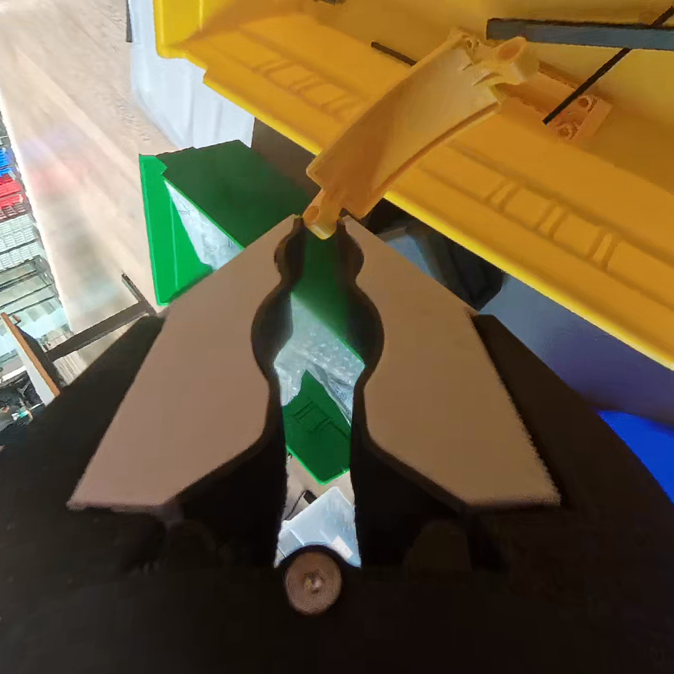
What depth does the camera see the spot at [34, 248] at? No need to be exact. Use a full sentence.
Judging by eye, the spot at [34, 248] is 474 cm from the camera.
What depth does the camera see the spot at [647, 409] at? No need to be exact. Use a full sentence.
Judging by eye, the spot at [647, 409] is 32 cm from the camera.
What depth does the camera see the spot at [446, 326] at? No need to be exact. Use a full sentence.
Judging by eye, the spot at [446, 326] is 10 cm from the camera.
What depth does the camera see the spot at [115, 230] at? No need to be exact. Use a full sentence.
Judging by eye, the spot at [115, 230] is 295 cm from the camera.
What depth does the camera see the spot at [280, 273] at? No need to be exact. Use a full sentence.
Judging by eye, the spot at [280, 273] is 11 cm from the camera.
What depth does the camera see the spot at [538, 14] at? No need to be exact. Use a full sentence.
Judging by eye, the spot at [538, 14] is 21 cm from the camera.
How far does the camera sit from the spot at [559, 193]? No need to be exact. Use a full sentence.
The spot at [559, 193] lies at roughly 22 cm from the camera.
